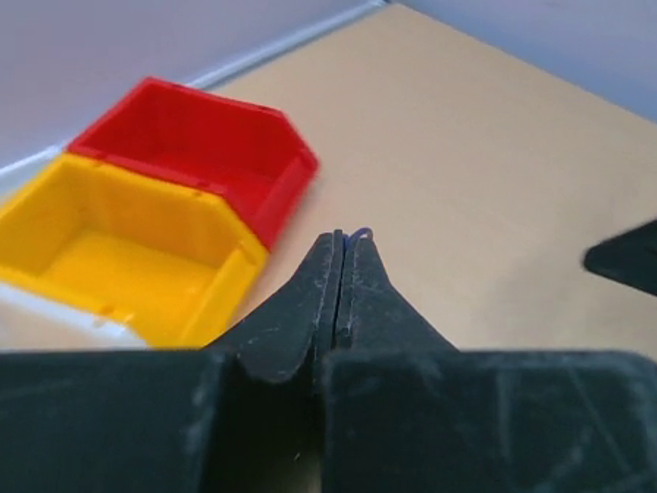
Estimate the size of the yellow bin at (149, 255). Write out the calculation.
Physical size ≈ 18.1 cm
Edge pixels: (12, 199), (243, 295)
Apparent size = √((243 − 12)² + (295 − 199)²) = 250 px
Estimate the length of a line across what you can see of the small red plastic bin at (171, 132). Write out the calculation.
Physical size ≈ 18.1 cm
Edge pixels: (118, 104), (301, 193)
Apparent size = √((301 − 118)² + (193 − 104)²) = 203 px
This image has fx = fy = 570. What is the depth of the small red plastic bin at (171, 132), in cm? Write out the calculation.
Depth = focal length × physical size / apparent size = 570 × 18.1 / 203 = 50.8 cm
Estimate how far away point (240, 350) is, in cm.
7.5
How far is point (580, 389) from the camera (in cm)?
3.2
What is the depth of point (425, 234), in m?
0.538
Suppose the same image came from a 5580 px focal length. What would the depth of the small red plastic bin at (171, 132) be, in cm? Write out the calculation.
Depth = focal length × physical size / apparent size = 5580 × 18.1 / 203 = 497.5 cm
